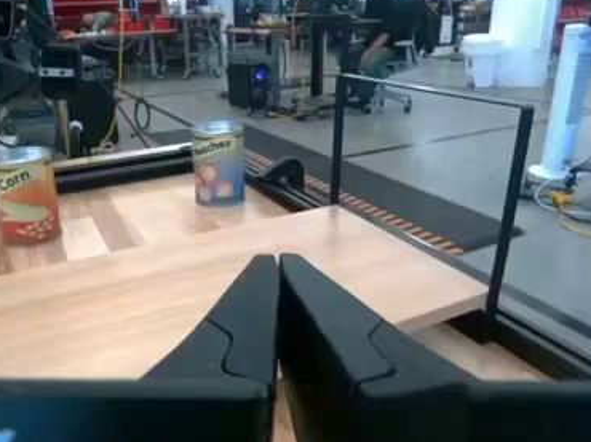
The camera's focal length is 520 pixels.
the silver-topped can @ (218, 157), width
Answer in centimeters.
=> 6.5 cm
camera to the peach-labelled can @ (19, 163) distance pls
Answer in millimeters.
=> 560 mm
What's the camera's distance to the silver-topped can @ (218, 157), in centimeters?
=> 67.1 cm
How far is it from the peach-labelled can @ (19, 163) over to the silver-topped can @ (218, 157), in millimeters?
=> 241 mm
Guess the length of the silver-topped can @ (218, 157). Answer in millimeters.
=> 111 mm
